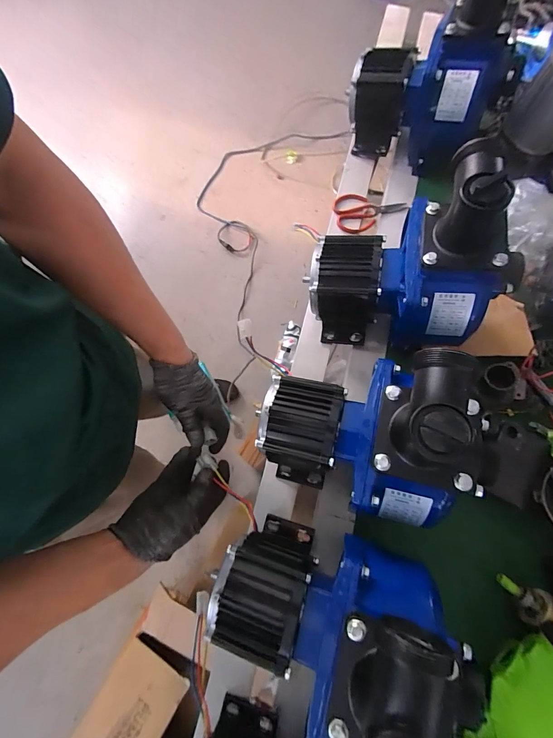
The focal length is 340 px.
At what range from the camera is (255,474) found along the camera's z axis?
3.848 ft

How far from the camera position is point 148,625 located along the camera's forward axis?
34.25 inches

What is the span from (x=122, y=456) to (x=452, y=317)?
49.4 centimetres

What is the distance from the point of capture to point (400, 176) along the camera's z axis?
74.3 centimetres

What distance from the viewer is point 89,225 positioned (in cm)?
34.3

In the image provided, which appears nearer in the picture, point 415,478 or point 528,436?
point 415,478

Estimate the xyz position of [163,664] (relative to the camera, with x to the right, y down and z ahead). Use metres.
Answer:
(-0.280, 0.734, 0.839)

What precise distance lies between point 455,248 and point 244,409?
0.88m

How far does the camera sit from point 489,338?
61.1 centimetres

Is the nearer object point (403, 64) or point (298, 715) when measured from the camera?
point (298, 715)

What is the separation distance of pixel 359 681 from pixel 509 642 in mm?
328

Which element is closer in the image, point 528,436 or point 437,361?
point 437,361

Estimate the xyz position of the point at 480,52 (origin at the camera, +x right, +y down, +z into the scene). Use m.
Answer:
(0.322, -0.500, 0.534)

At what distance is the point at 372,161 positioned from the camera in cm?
73.0

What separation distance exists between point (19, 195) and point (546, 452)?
74.3cm

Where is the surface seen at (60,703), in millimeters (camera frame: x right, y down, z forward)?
(-577, 891, 901)

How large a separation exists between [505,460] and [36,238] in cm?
66.6

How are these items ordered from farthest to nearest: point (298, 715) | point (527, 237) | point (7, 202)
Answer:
1. point (527, 237)
2. point (298, 715)
3. point (7, 202)

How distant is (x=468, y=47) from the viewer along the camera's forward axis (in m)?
0.53

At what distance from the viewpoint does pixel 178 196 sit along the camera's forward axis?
1594 millimetres

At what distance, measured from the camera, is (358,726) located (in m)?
0.29

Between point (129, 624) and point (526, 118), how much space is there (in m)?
1.67

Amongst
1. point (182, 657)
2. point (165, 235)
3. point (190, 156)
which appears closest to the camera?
point (182, 657)
